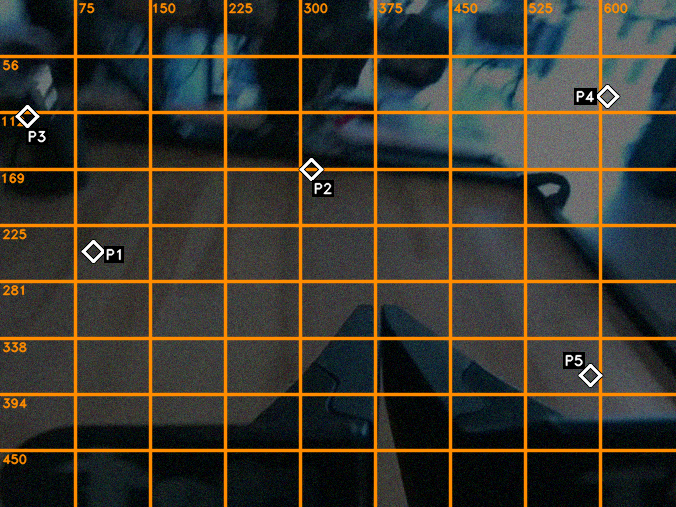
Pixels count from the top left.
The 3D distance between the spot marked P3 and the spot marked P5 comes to five hundred sixty-six millimetres.
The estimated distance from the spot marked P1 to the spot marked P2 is three hundred nine millimetres.
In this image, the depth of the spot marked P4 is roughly four thousand one hundred seventy millimetres.
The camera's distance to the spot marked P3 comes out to four hundred thirty-four millimetres.
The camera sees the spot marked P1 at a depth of four hundred twenty-six millimetres.
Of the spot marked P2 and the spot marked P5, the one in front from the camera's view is the spot marked P5.
